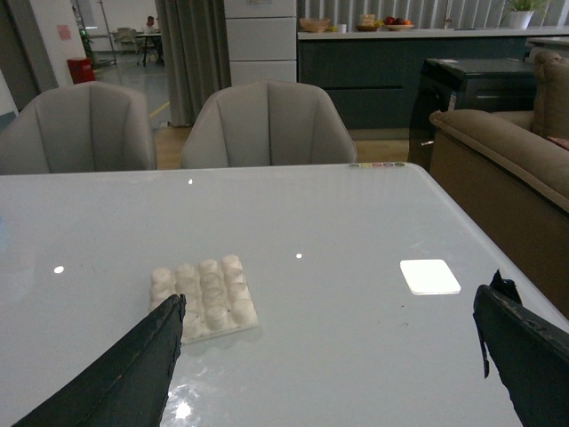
1. Determine whether pixel column 363, row 340 is positioned farther from the camera than pixel column 234, row 129. Yes or no?
no
2. Determine whether pixel column 337, row 371 is positioned farther from the camera than pixel column 219, row 277. Yes or no?
no
3. Determine whether pixel column 249, row 87 is positioned farther from the camera than pixel column 512, row 268. Yes or no?
yes
4. depth of pixel column 30, row 108
I need it in cm. Use a full sentence.
In this image, the depth of pixel column 30, row 108 is roughly 102.1 centimeters.
5. How far is pixel column 363, row 340 located from pixel column 219, row 277? I need it in cm. Use a full sentence.
A string stretched from pixel column 363, row 340 to pixel column 219, row 277 would measure 20.7 centimeters.
6. How far off is pixel column 337, row 371 from pixel column 512, row 268? I need it in cm. Use a full sentence.
The actual distance between pixel column 512, row 268 and pixel column 337, row 371 is close to 33.4 centimeters.
7. Q: distance between pixel column 30, row 108 and pixel column 249, row 87? I need it in cm. Use a full sentence.
A string stretched from pixel column 30, row 108 to pixel column 249, row 87 would measure 64.0 centimeters.
